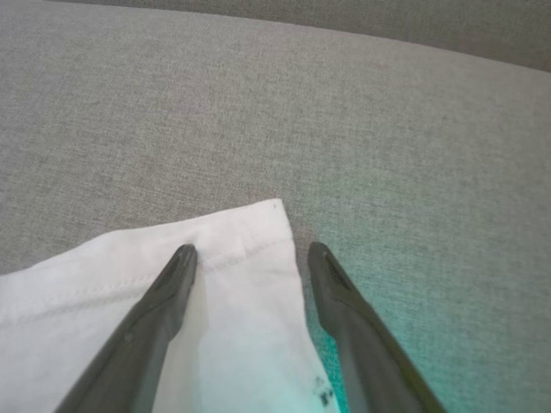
Along the viewing direction, how far away is the spot at (148,125)? Answer in a sentence. -> The range from the camera to the spot at (148,125) is 113 mm.
Estimate how far from the lens the spot at (160,203) is. Answer in a sentence. -> Along the camera's viewing axis, the spot at (160,203) is 98 mm out.
Looking at this photo, what's the depth of the spot at (122,195)? Answer in a sentence. -> Along the camera's viewing axis, the spot at (122,195) is 98 mm out.
